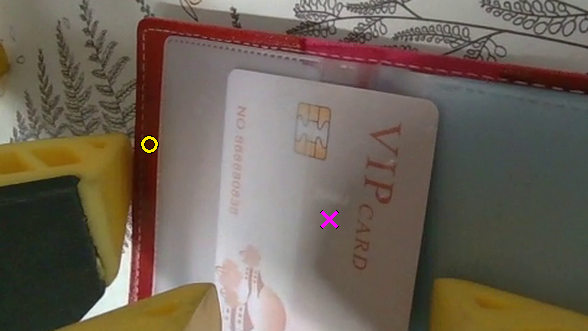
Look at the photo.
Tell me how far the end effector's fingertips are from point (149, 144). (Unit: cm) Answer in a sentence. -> Measured from the fingertips, point (149, 144) is 7.6 cm away.
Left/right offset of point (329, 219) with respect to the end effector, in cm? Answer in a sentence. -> I need to move sideways to line up with point (329, 219), and the move is 0.1 cm right.
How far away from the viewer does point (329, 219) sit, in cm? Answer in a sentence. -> The camera's distance to point (329, 219) comes out to 10.9 cm.
